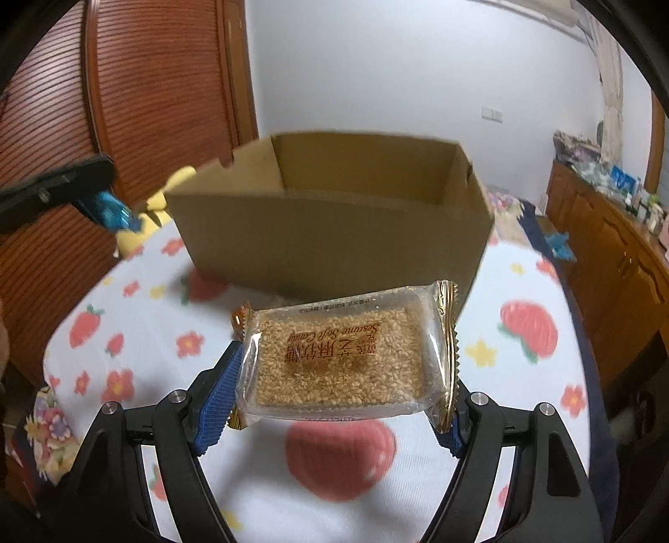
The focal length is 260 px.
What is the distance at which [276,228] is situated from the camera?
203 millimetres

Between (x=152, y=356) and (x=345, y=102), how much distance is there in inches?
82.19

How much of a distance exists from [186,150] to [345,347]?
1145 mm

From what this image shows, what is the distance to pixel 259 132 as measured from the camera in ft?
6.799

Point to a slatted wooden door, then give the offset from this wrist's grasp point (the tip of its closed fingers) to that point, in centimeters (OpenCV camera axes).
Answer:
[167, 84], offset (-63.5, -80.2, 52.2)

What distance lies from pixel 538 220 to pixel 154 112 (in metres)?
2.320

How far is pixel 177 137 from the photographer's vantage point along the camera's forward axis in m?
0.811

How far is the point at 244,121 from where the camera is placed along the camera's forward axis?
72.50 inches

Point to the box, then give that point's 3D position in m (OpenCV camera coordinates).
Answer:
(335, 226), at (0.005, -0.036, 0.181)

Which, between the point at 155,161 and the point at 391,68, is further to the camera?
the point at 391,68

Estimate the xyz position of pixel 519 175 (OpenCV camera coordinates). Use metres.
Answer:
(1.536, -0.815, 1.513)

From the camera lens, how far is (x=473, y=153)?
158.5cm

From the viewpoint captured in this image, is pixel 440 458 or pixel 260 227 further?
pixel 260 227

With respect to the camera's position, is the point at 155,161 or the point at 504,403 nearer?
the point at 504,403

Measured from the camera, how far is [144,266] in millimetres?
343

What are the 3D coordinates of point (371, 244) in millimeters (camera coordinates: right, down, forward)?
(31, -23, 181)

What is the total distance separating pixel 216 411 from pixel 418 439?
0.489 feet

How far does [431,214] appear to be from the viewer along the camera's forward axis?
0.148 metres

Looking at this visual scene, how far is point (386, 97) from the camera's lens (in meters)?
1.551

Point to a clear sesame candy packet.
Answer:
(343, 361)
